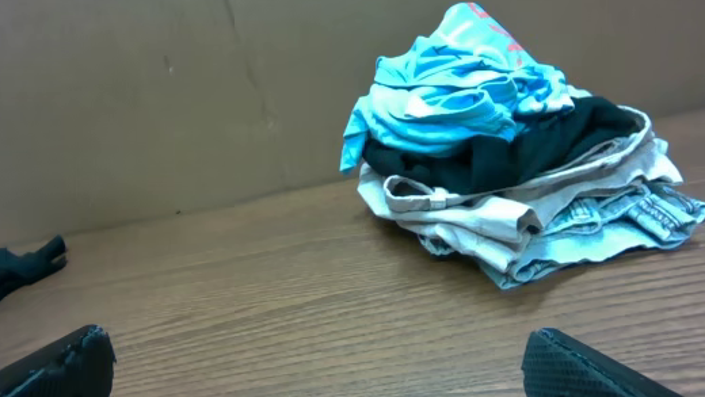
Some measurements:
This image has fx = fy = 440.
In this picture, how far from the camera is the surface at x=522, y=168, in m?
0.358 m

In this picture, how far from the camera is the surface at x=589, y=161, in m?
0.373 m

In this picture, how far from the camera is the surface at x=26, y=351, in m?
0.435 m

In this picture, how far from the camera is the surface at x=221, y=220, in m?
0.619 m

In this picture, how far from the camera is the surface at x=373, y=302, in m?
0.395 m

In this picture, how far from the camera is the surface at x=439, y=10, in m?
0.531 m

